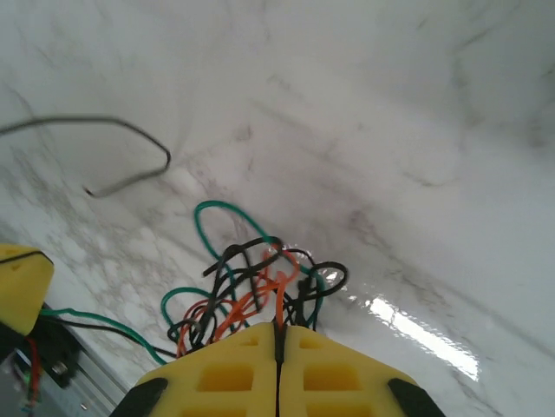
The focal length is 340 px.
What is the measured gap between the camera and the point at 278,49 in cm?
18.8

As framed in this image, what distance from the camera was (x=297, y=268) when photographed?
20.7 cm

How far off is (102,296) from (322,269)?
0.752ft

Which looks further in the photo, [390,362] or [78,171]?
[78,171]

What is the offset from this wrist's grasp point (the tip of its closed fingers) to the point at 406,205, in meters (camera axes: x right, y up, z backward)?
(0.064, 0.038, -0.079)

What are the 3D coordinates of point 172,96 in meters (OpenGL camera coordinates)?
(-0.072, 0.078, -0.232)

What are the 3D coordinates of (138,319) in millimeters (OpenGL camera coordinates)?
(-123, -95, -300)

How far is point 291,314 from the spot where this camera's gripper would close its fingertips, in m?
0.121

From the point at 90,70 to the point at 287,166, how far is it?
0.186 metres

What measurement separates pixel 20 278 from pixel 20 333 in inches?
1.14

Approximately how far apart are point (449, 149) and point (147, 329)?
27.1cm

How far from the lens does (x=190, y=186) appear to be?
0.787ft

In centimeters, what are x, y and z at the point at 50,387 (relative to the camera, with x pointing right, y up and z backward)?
(-27.4, -21.2, -40.9)

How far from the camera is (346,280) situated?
7.72 inches

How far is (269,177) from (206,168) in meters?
0.048

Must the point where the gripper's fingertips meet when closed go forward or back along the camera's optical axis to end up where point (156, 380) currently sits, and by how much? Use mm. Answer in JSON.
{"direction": "back", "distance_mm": 30}

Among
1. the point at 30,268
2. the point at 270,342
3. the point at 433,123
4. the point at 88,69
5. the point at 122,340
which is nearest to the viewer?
the point at 270,342

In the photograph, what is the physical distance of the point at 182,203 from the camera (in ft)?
0.810

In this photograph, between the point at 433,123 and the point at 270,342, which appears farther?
the point at 433,123

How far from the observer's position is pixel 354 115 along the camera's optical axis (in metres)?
0.176

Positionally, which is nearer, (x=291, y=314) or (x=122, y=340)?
(x=291, y=314)

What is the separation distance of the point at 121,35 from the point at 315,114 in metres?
0.161

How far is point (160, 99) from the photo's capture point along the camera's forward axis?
0.237 m

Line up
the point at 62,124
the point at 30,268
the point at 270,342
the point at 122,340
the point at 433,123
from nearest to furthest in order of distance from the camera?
the point at 270,342 → the point at 433,123 → the point at 30,268 → the point at 62,124 → the point at 122,340

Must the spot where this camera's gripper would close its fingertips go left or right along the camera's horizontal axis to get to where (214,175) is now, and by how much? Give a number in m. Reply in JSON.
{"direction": "left", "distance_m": 0.042}

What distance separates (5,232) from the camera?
0.390m

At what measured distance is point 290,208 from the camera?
20.4 cm
